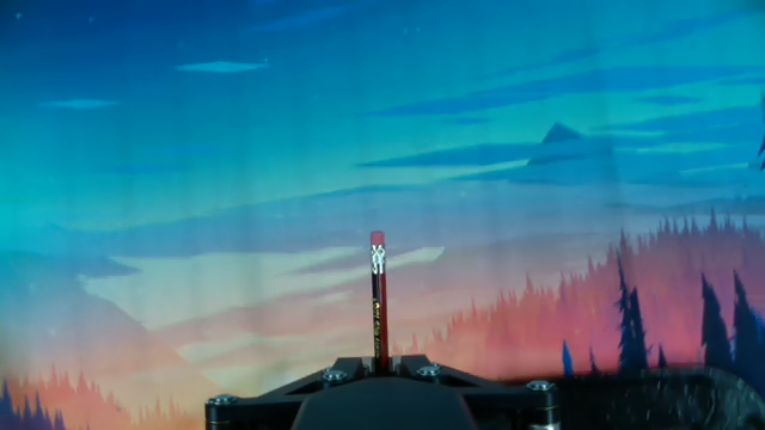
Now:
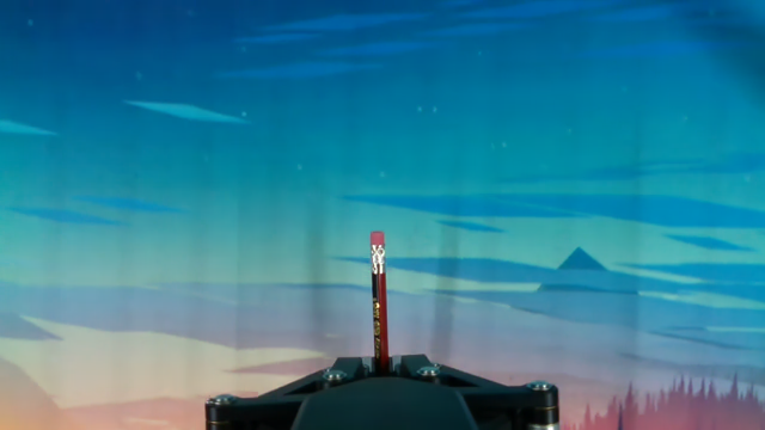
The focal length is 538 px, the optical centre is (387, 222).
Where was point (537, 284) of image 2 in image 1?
[526, 159]
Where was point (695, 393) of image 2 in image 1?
[680, 231]
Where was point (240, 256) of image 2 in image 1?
[278, 177]
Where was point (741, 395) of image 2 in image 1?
[720, 227]
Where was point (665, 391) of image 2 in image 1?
[653, 232]
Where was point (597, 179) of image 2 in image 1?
[562, 64]
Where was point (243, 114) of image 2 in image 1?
[263, 61]
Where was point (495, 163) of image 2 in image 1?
[475, 65]
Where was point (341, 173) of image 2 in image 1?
[349, 95]
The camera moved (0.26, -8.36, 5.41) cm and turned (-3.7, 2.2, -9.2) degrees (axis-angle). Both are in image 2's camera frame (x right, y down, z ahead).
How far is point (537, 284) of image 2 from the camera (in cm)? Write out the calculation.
Same point in image 1: (526, 159)
Lens distortion: small
With the camera's turn undone = (526, 159) rotated by (3.7, -2.2, 9.2) degrees = (516, 146)
Disparity in y = 146 - 284 = -138 px
Pixels from centre = 146 - 222 = -76 px
Depth = (focal length × move down - pixels from centre × move ahead) / disparity = (538 × (-8.36) - (-76) × 5.41) / (-138) = (-4497.68 - (-411.16)) / (-138) = -4086.52 / (-138) = 29.6 cm
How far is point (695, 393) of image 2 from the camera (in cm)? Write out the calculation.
Same point in image 1: (680, 231)
Lens distortion: small
With the camera's turn undone = (680, 231) rotated by (3.7, -2.2, 9.2) degrees = (651, 241)
Disparity in y = 241 - 393 = -152 px
Pixels from centre = 241 - 222 = 19 px
Depth = (focal length × move down - pixels from centre × move ahead) / disparity = (538 × (-8.36) - 19 × 5.41) / (-152) = (-4497.68 - 102.79) / (-152) = -4600.47 / (-152) = 30.3 cm
